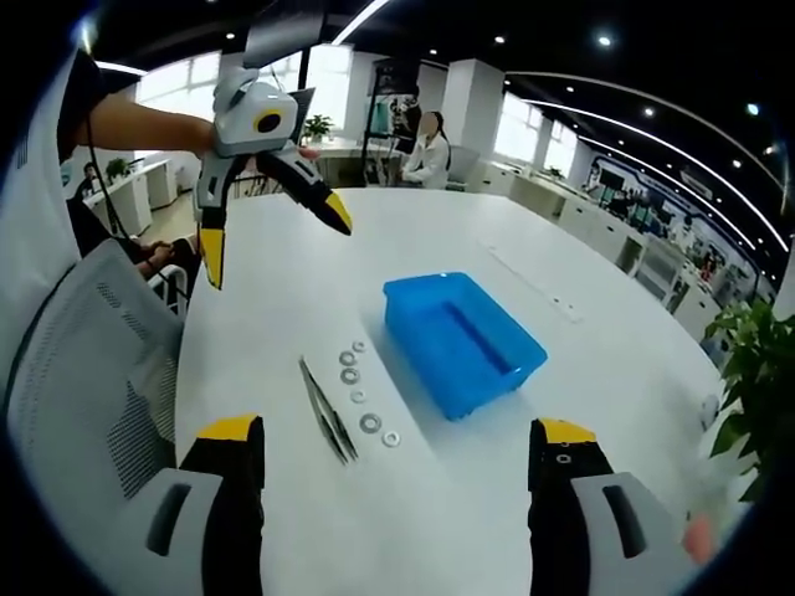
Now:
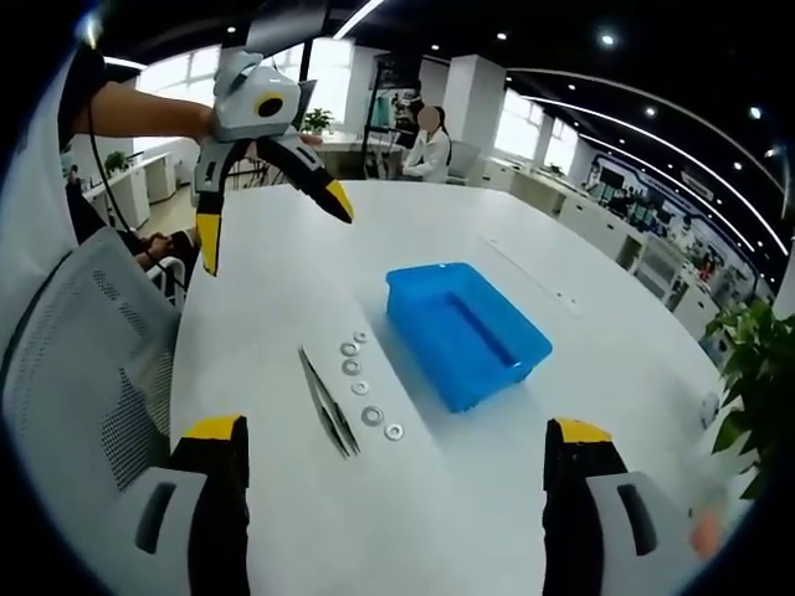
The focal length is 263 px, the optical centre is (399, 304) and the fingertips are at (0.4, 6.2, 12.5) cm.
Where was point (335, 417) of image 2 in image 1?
[334, 425]
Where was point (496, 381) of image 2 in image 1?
[491, 389]
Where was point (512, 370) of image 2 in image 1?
[508, 377]
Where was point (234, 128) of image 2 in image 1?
[233, 144]
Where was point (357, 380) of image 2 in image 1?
[355, 389]
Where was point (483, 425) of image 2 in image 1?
[479, 432]
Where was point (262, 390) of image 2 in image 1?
[264, 399]
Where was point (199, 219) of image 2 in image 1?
[202, 233]
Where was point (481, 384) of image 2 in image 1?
[476, 391]
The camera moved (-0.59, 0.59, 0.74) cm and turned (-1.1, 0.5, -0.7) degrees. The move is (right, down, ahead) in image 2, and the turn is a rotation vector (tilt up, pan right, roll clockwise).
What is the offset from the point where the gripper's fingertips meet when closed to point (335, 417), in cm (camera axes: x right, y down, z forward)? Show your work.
Same point in image 1: (334, 425)
Lens distortion: small
Corrected for the turn = (334, 425) rotated by (1.1, -0.5, 0.7) degrees = (331, 418)
Disparity in x = 331 - 335 = -4 px, too small to triangulate
Depth ~ 20.4 cm
Right of the camera ~ -5.4 cm
Down from the camera ~ 9.6 cm
Offset = (right, down, depth) - fingertips = (-5.4, 9.6, 20.4) - (0.4, 6.2, 12.5) = (-5.8, 3.4, 7.9) cm
If I closed now, would that point be between the fingertips? no
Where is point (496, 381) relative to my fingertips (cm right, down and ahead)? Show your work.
Same point in image 1: (491, 389)
Lens distortion: small
Corrected for the turn = (491, 389) rotated by (1.1, -0.5, 0.7) degrees = (487, 384)
Disparity in x = 487 - 496 = -9 px, too small to triangulate
Depth ~ 19.7 cm
Right of the camera ~ 7.8 cm
Down from the camera ~ 6.3 cm
Offset = (right, down, depth) - fingertips = (7.8, 6.3, 19.7) - (0.4, 6.2, 12.5) = (7.4, 0.1, 7.2) cm
If I closed now, would that point be between the fingertips? no
